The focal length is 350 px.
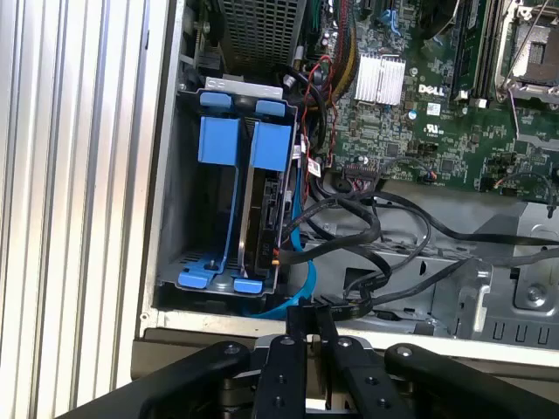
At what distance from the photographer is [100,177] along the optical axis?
34.1 cm

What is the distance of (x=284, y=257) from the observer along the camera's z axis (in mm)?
200

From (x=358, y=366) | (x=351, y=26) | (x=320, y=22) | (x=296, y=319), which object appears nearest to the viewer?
(x=358, y=366)

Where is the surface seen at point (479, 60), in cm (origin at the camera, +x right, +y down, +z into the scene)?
(18.4, -14.1, 31.4)

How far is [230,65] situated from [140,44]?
0.118m

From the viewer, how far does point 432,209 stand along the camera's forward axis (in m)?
0.361

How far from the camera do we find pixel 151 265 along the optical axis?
18.9 cm

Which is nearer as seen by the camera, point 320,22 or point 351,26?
point 351,26

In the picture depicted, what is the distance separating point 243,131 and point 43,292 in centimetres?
28.6

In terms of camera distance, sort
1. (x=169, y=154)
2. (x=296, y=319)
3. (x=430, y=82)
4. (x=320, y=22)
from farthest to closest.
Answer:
1. (x=430, y=82)
2. (x=320, y=22)
3. (x=169, y=154)
4. (x=296, y=319)

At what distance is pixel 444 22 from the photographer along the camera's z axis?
280mm

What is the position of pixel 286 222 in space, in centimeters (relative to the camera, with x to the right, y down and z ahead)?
(0.5, 0.6, 24.3)

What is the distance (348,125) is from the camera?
0.335 meters

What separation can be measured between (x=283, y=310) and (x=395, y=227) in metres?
0.204

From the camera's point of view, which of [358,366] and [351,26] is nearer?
[358,366]

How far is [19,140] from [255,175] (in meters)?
0.275

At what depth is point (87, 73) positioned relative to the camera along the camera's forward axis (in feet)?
1.095

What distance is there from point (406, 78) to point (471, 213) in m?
0.156

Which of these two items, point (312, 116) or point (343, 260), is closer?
point (343, 260)

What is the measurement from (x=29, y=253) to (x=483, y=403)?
0.394m

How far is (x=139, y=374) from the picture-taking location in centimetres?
19.0

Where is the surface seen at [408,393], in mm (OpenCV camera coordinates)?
(36, 50, 97)

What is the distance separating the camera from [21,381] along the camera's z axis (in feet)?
1.131
